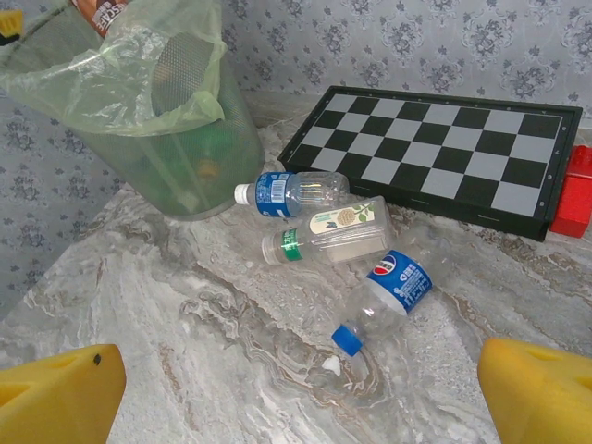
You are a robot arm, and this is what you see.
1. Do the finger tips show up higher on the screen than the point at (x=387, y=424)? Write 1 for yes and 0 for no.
1.
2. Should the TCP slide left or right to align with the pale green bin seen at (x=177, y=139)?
Left.
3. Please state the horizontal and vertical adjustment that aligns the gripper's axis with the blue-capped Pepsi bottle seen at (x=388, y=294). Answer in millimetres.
91 mm right and 146 mm down.
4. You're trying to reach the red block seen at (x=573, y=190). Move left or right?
Right.
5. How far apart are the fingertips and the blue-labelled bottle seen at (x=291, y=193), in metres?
Approximately 0.390 m.
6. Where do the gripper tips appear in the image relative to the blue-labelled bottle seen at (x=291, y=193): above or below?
Below.
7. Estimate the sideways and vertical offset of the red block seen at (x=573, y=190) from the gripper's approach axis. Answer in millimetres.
303 mm right and 63 mm down.
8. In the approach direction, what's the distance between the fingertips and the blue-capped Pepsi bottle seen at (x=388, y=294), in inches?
Approximately 8.8 in.
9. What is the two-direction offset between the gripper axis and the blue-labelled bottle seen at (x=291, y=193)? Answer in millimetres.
7 mm left and 97 mm down.
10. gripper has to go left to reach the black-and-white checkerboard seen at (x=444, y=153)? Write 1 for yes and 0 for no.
0
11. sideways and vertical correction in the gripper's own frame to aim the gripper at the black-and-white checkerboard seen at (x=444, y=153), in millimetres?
189 mm right and 44 mm down.
